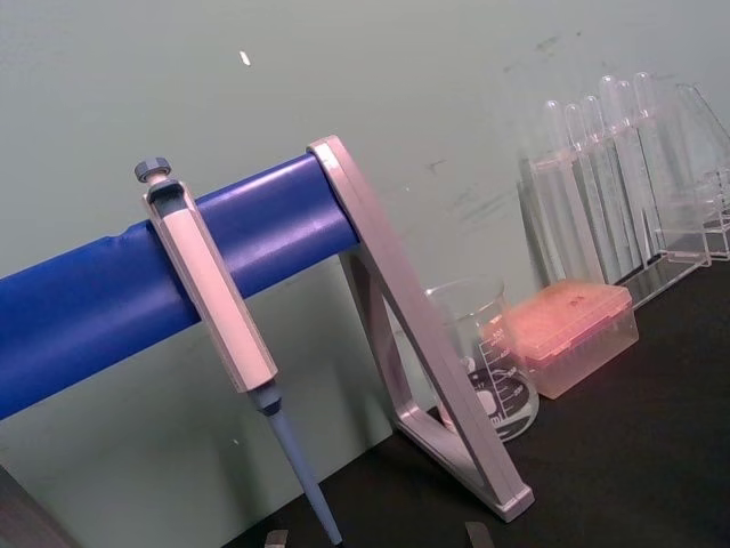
Find the distance between the spot at pixel [270, 296] and the camera. (Unit: cm) Answer in a sentence. -> That's 42.8 cm.
Where along the depth axis is the spot at pixel [679, 391], counting from the camera, in cm? Tell me briefly. -> Close to 36.9 cm.
From where this photo was taken, how far away is the spot at pixel [272, 235], in cm? Answer in a sentence. -> It's about 27.3 cm away.
Distance of the spot at pixel [61, 351] from the lens, in cm? Answer in a sentence. -> It's 23.5 cm away.
Distance from camera: which is greater, the spot at pixel [346, 448] or the spot at pixel [626, 529]? Answer in a sentence. -> The spot at pixel [346, 448], it's more distant.
Is the spot at pixel [229, 198] nearer than 20 cm to the camera or not? -> no
